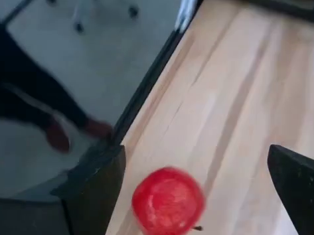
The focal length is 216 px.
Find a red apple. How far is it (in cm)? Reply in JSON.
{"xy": [169, 199], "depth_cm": 22.2}
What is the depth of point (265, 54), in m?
0.370
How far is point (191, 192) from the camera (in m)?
0.227
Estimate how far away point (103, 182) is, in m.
0.080
